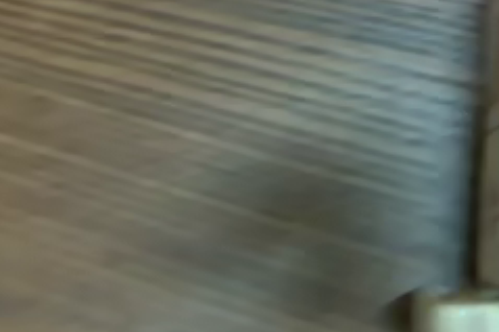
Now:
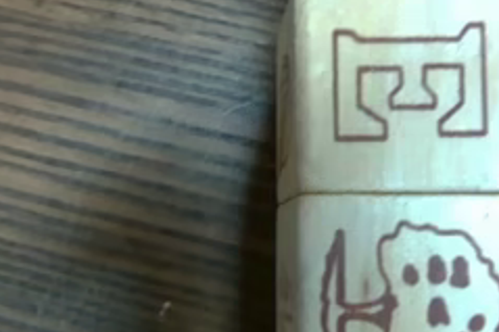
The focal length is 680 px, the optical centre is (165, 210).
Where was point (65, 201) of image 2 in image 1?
[308, 130]
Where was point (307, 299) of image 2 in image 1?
out of view
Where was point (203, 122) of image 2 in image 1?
[423, 68]
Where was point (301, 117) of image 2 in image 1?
out of view
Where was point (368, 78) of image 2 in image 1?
out of view
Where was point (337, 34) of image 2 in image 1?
out of view
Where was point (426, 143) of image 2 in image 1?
out of view
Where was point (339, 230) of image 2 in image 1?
out of view
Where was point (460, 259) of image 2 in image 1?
out of view
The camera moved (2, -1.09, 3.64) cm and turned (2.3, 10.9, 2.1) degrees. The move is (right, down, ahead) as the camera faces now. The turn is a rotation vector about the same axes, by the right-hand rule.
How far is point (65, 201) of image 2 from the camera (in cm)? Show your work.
Same point in image 1: (308, 130)
Lens distortion: small
Corrected for the turn = (308, 130) rotated by (-2.3, -10.9, -2.1) degrees = (174, 156)
Parallax in x = 174 - 65 = 109 px
Pixels from centre = 174 - 165 = 9 px
Depth = (focal length * move right - pixels from centre * move ahead) / parallax = (680 * 2 - 9 * 3.64) / 109 = (1360 - 32.76) / 109 = 1327.24 / 109 = 12.2 cm
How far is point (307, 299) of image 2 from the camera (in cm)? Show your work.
Same point in image 1: out of view, so can't triangulate
Depth by eye: about 9.1 cm
